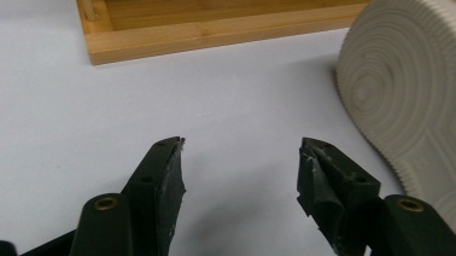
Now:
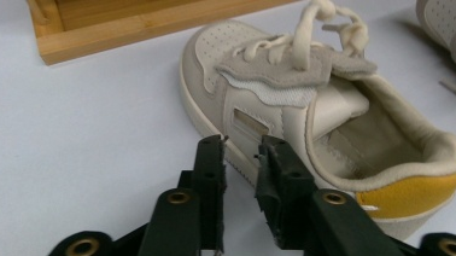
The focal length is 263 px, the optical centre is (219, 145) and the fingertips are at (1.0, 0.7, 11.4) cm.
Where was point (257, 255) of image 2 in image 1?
out of view
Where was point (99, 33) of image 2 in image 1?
[152, 36]
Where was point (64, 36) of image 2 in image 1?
[114, 36]
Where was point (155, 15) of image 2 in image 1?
[212, 24]
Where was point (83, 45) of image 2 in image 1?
[134, 47]
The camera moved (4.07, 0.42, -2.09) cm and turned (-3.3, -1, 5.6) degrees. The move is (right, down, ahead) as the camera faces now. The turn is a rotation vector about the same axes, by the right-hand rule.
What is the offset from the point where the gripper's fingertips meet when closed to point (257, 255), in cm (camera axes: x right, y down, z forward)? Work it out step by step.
Match in image 1: out of view, so can't triangulate
Depth by eye ≈ 12.9 cm
Right of the camera = (x − centre x) × depth ÷ focal length = (257 − 219) × 12.9 ÷ 263 = 1.9 cm
Down from the camera = (y − centre y) × depth ÷ focal length = (255 − 145) × 12.9 ÷ 263 = 5.4 cm
Offset = (right, down, depth) − fingertips = (1.9, 5.4, 12.9) − (1.0, 0.7, 11.4) = (0.9, 4.7, 1.5) cm
Would closing now pinch that exact spot? no
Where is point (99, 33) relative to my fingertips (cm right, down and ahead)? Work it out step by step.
Match in image 1: (152, 36)
Lens distortion: small
With the camera's turn undone = (152, 36) rotated by (3.3, 1, -5.6) degrees = (144, 25)
Disparity in x = 144 − 99 = 45 px
Pixels from centre = 144 − 219 = -75 px
Depth = (focal length × move right − pixels from centre × move ahead) ÷ disparity = (263 × 4.07 − (-75) × (-2.09)) ÷ 45 = (1070.41 − 156.75) ÷ 45 = 913.66 ÷ 45 = 20.3 cm
Right of the camera = (x − centre x) × depth ÷ focal length = (99 − 219) × 20.3 ÷ 263 = -9.3 cm
Down from the camera = (y − centre y) × depth ÷ focal length = (33 − 145) × 20.3 ÷ 263 = -8.6 cm
Offset = (right, down, depth) − fingertips = (-9.3, -8.6, 20.3) − (1.0, 0.7, 11.4) = (-10.3, -9.3, 8.9) cm
Would closing now pinch that exact spot? no
